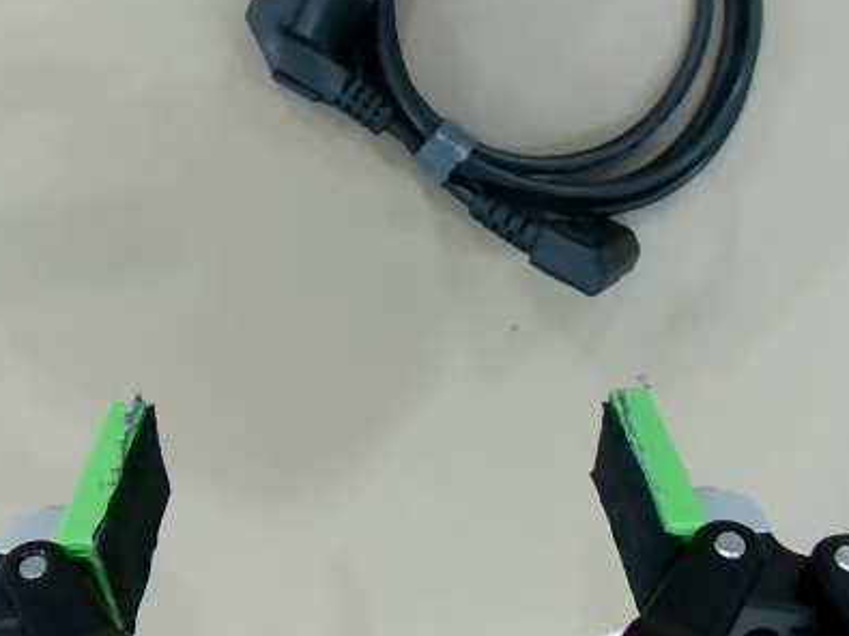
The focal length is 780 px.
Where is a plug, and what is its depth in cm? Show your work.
Location: (308, 9)
Opposite edges: (259, 45), (359, 27)
Size in pixels = sqrt((359 - 259)**2 + (45 - 27)**2) = 102 px
Physical size ~ 3.3 cm
Depth = focal length * physical size / size in pixels = 780 * 3.3 / 102 = 25.2 cm
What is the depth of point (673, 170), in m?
0.260
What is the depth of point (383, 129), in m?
0.253
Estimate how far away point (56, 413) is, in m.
0.276
